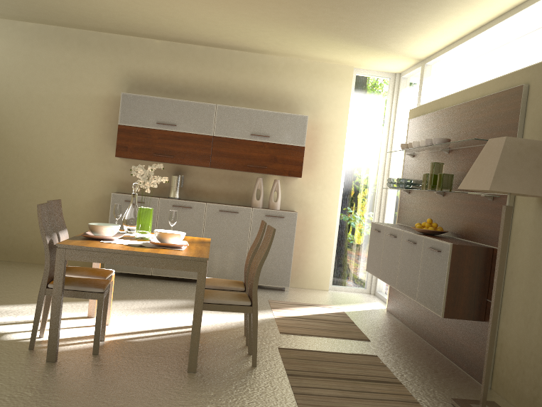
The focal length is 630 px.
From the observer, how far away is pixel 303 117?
7.94 metres

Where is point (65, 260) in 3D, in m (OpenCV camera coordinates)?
(-1.36, 0.38, 4.21)

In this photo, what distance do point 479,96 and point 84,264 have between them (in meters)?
5.25

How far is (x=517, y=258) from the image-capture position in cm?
444

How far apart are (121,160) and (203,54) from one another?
1.72 meters

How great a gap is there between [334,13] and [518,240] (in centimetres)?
280

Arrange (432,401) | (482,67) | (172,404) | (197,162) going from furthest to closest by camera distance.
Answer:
(197,162) > (482,67) > (432,401) > (172,404)

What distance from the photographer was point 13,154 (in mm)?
7994

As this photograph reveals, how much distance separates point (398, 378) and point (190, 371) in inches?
61.1

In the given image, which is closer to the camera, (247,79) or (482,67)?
(482,67)

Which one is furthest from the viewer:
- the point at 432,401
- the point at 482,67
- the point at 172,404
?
the point at 482,67

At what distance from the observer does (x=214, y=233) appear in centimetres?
790

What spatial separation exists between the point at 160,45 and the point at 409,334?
15.4ft

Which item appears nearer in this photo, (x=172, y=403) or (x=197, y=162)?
(x=172, y=403)

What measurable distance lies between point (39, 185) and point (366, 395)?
17.9 ft

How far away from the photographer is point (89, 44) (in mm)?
8018

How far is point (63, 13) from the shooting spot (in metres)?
7.28

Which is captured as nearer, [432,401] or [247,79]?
[432,401]

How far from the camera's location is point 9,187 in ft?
26.3

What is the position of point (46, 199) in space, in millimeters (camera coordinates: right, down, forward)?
(-2833, -48, 8047)

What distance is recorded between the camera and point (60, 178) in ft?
26.4

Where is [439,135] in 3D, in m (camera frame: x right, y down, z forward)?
(1.67, -0.67, 6.23)

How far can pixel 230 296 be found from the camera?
462cm
